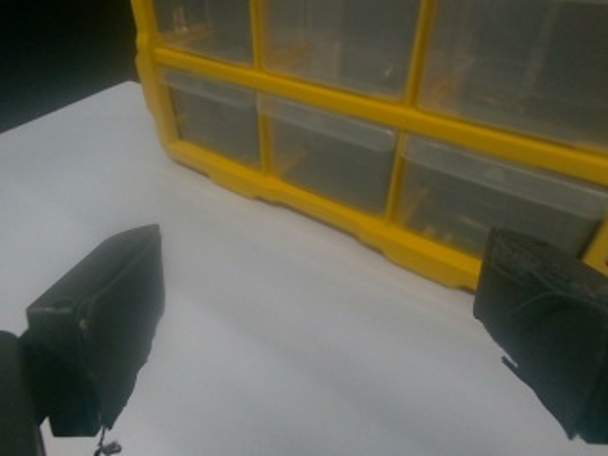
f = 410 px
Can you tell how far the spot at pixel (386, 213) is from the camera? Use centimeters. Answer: ~31.2 centimeters
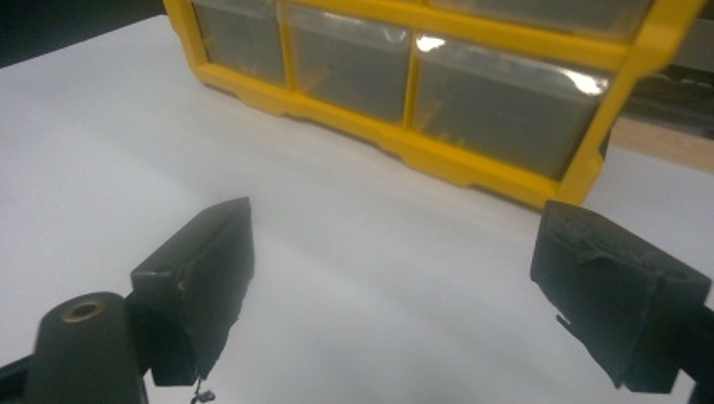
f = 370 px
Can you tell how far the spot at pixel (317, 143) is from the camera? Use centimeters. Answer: ~33.1 centimeters
